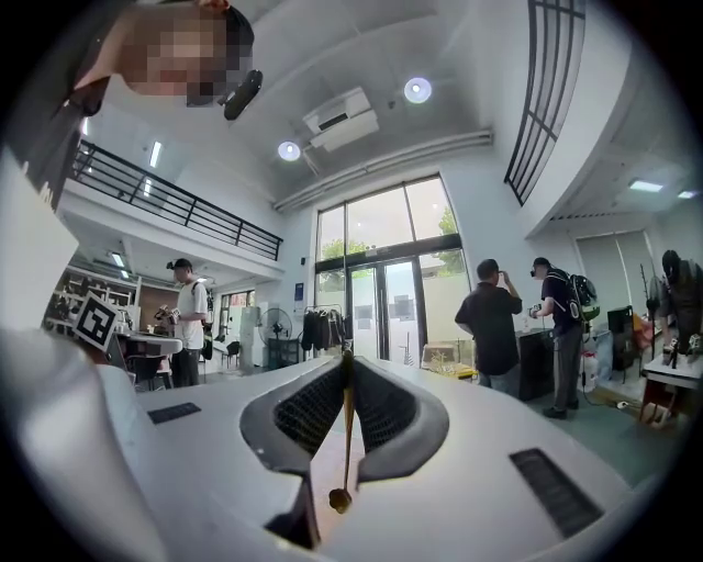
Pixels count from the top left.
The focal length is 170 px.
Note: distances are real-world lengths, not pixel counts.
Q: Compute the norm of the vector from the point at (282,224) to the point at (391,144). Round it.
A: 12ft
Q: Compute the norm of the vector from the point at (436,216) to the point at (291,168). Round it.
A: 14ft
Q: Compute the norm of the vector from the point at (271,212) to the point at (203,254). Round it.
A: 8ft
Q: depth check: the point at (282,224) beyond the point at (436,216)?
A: yes
